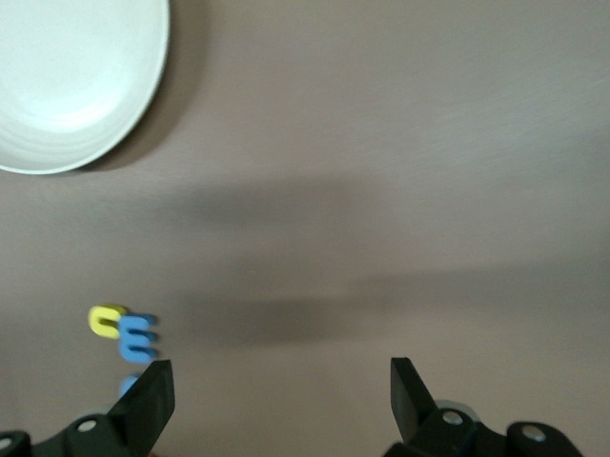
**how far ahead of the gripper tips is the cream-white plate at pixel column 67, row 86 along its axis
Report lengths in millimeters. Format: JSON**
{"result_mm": 112}

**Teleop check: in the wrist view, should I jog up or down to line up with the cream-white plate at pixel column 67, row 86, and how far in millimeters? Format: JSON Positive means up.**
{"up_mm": 149}

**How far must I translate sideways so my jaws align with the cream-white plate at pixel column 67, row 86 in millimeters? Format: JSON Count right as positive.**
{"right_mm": -157}

